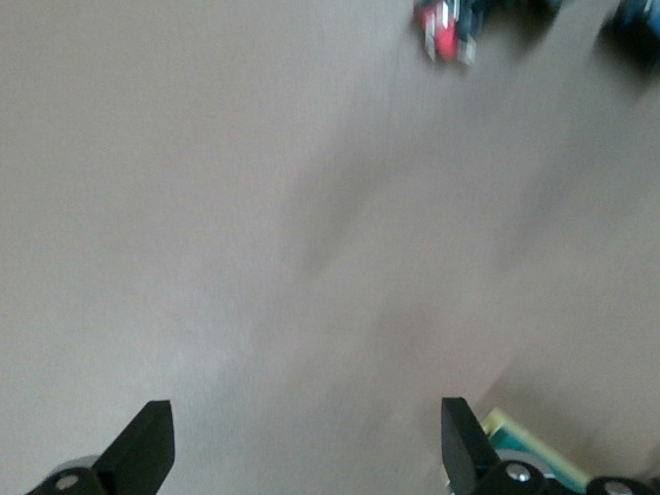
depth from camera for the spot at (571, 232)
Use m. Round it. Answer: It's roughly 0.23 m from the lens.
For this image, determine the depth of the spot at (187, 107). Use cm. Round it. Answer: It's roughly 23 cm from the lens.
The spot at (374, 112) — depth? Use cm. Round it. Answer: It's 22 cm away.
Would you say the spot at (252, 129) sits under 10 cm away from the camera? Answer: no
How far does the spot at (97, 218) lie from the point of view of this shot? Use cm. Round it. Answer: Around 24 cm.
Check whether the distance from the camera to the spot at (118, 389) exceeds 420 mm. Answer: no
